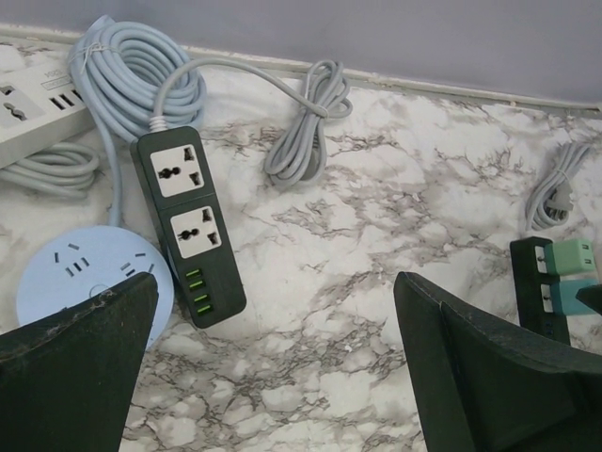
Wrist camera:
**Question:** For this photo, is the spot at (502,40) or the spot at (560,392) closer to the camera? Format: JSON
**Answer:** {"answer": "spot at (560,392)"}

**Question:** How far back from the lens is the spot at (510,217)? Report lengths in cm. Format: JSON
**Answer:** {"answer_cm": 56.6}

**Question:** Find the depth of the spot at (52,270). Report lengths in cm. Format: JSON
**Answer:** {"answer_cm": 29.4}

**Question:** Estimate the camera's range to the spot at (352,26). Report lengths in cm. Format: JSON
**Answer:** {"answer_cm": 44.7}

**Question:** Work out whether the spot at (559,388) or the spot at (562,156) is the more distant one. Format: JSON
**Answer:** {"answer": "spot at (562,156)"}

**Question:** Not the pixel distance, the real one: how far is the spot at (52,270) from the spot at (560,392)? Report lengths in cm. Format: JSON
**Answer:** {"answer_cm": 32.2}

